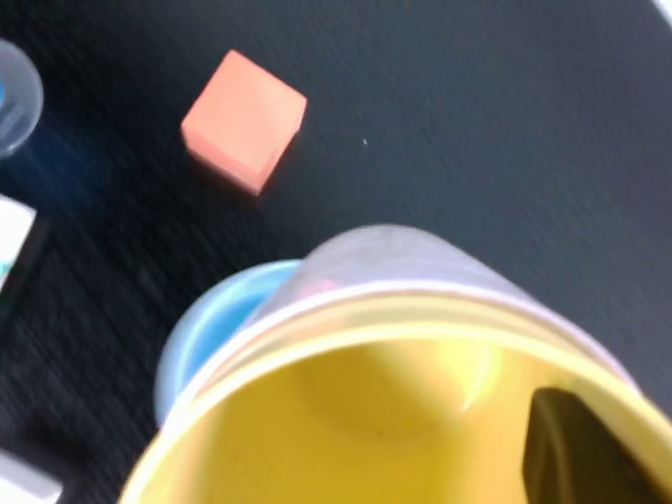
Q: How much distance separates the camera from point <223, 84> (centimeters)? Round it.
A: 25 cm
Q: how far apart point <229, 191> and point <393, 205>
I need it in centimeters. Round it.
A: 7 cm
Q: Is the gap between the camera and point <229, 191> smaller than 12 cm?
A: No
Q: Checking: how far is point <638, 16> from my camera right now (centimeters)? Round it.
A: 30 cm
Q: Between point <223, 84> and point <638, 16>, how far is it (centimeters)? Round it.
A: 20 cm
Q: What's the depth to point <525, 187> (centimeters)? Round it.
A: 29 cm
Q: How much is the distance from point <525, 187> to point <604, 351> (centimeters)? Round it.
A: 8 cm
